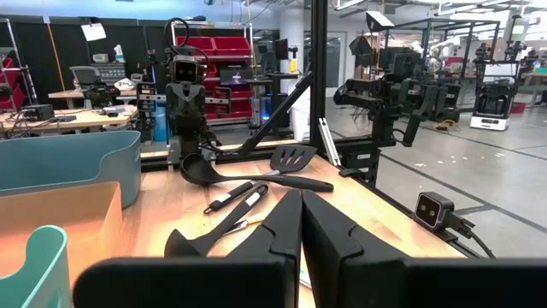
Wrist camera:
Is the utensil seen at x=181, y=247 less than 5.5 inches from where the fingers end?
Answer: no
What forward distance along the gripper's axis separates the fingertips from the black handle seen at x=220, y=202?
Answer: approximately 14.2 inches
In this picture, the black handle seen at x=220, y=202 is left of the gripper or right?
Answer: left
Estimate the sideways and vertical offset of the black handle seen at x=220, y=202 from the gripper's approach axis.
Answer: left 4.5 inches / down 7.9 inches
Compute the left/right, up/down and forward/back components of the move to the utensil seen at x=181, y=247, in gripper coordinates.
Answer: left 4.4 inches / down 5.3 inches / forward 5.7 inches
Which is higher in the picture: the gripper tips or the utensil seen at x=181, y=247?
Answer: the gripper tips
